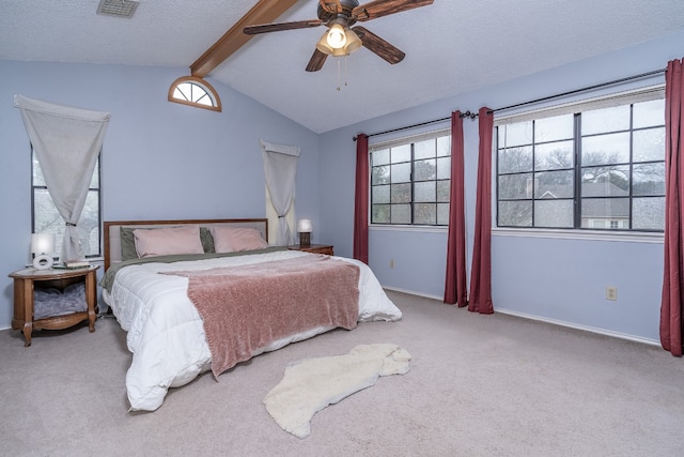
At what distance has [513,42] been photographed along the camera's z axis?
9.91 feet

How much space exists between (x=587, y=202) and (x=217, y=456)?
3.49 metres

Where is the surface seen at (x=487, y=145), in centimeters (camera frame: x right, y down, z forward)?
(153, -87, 367)

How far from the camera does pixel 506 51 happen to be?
124 inches

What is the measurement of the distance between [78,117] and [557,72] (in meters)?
4.64

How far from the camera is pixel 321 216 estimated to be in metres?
5.74

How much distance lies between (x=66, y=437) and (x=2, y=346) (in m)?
1.81

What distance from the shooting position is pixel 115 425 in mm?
1736

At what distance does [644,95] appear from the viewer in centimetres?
280

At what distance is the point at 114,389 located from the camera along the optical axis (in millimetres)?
2102

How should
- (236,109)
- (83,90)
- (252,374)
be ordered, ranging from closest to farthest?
(252,374) → (83,90) → (236,109)

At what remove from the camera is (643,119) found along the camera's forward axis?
2916 mm

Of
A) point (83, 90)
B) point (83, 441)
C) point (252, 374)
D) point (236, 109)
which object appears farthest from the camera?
point (236, 109)

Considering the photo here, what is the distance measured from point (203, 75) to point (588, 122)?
4.17 m

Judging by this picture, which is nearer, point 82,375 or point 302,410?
point 302,410

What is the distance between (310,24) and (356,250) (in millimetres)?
3295

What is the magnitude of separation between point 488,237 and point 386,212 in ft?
5.32

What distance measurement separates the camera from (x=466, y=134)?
3902 mm

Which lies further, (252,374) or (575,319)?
(575,319)

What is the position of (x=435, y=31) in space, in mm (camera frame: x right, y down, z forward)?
(810, -1704, 3037)

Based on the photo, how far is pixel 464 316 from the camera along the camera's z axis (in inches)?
141

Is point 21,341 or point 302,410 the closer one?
point 302,410

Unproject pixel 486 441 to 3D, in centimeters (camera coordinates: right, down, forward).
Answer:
(67, 98, 161)
